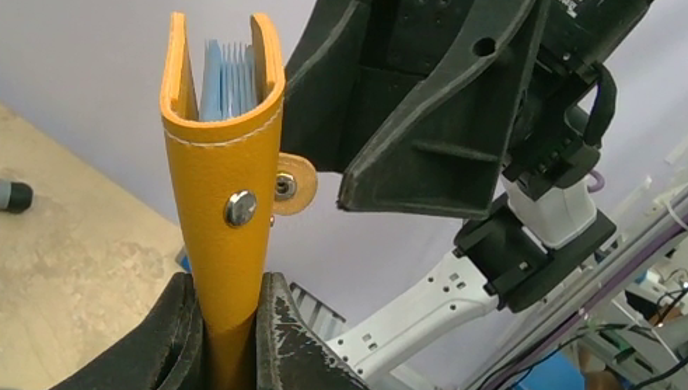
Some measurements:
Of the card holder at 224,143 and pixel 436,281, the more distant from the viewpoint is pixel 436,281.
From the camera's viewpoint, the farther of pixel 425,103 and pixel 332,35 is pixel 332,35.
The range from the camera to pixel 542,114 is 0.362 m.
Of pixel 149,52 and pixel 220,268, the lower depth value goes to pixel 220,268.
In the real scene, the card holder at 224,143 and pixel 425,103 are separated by 0.128 m, point to point.
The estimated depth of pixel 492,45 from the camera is 0.223 m.
